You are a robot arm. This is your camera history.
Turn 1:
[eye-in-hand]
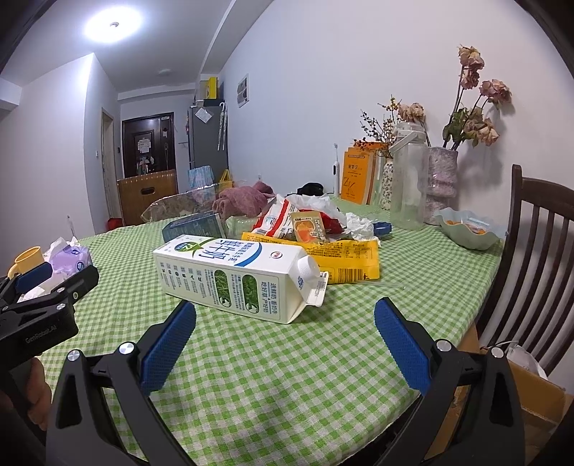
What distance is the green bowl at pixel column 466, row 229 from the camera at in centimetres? about 36.1 cm
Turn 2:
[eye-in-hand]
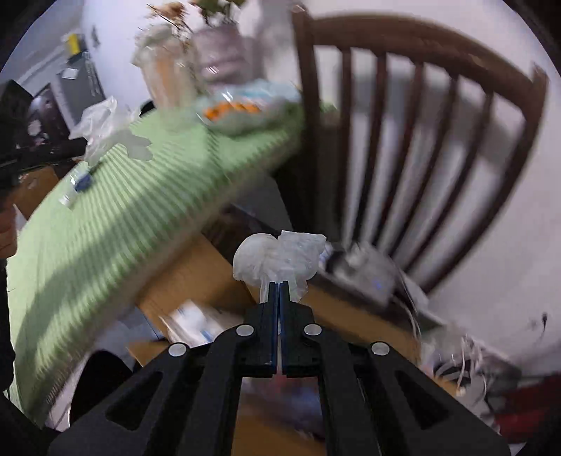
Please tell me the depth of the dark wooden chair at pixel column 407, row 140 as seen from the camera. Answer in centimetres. about 26.2 cm
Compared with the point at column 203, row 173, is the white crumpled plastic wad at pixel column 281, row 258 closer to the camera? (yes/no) yes
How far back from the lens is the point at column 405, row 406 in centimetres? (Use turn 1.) about 12.7 cm
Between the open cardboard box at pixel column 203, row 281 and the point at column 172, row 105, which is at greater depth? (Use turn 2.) the point at column 172, row 105
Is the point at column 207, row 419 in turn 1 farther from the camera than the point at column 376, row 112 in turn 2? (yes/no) no
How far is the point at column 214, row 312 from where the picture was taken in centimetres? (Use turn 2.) about 24.4 cm
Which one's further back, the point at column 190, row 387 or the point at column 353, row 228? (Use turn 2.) the point at column 353, row 228
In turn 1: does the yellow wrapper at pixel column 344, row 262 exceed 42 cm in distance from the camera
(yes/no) no
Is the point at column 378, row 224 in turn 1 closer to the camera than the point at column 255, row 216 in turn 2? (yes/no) yes
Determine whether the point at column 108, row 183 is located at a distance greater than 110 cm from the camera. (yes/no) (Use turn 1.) yes
